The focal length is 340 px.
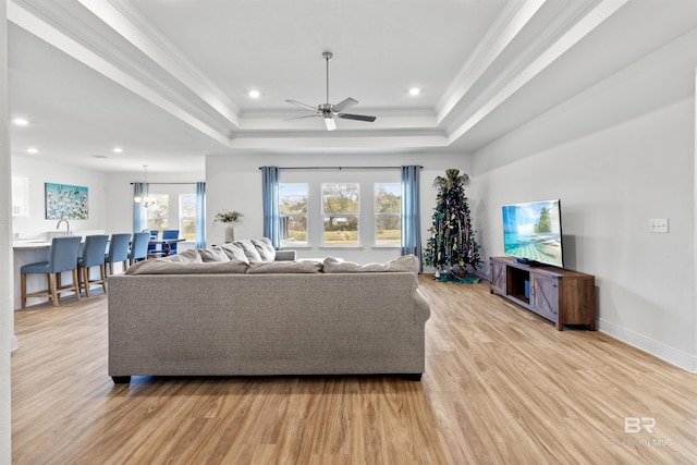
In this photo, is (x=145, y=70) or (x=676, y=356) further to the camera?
(x=145, y=70)

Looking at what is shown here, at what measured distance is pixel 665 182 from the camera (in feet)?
8.97

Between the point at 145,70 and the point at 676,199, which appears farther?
the point at 145,70

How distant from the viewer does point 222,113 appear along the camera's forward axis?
5.14m

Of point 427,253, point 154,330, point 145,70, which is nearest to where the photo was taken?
point 154,330

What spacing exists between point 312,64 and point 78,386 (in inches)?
150

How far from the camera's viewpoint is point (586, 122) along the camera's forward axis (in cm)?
360

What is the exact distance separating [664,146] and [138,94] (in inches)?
196

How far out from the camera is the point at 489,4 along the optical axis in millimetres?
2992

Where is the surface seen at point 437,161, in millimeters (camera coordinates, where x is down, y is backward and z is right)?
(-1449, -7008, 1816)

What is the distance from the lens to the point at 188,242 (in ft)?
30.8

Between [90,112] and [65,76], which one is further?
[90,112]

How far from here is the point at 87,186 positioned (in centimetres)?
896

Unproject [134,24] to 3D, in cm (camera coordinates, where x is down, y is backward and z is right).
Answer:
(-186, -306, -191)

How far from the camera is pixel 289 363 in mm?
2387

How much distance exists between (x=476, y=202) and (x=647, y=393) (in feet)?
16.3

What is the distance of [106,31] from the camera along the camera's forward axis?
2859mm

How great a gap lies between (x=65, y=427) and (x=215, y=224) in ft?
18.2

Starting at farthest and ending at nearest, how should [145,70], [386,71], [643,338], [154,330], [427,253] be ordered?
1. [427,253]
2. [386,71]
3. [145,70]
4. [643,338]
5. [154,330]

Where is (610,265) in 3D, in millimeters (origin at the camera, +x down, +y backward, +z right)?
(316, -3314, 2535)

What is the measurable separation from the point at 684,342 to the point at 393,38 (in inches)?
143

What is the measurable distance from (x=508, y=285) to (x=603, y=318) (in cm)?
127

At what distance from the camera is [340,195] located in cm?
727
